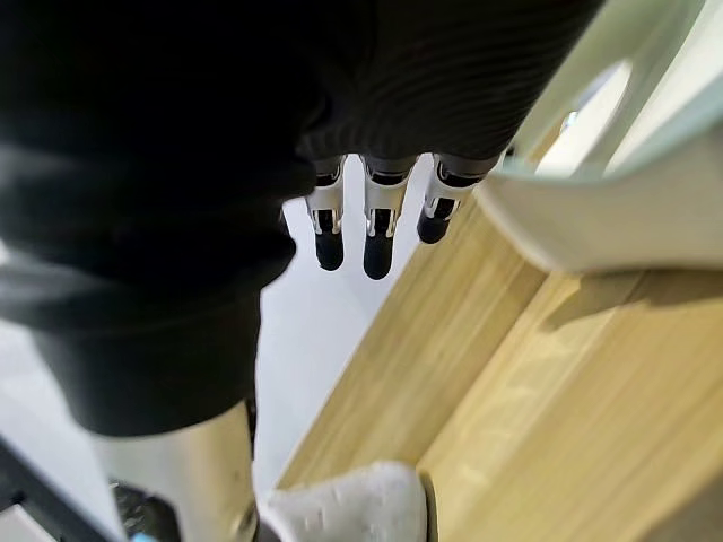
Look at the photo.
The z-distance from the camera to the spot at pixel (696, 267) is 13.5 cm.
The range from the camera to the spot at pixel (211, 445) is 6.2 cm.
Of the spot at pixel (670, 283) and the spot at pixel (404, 145), the camera is farther from the spot at pixel (670, 283).
The spot at pixel (429, 203) is at a depth of 14.1 cm.
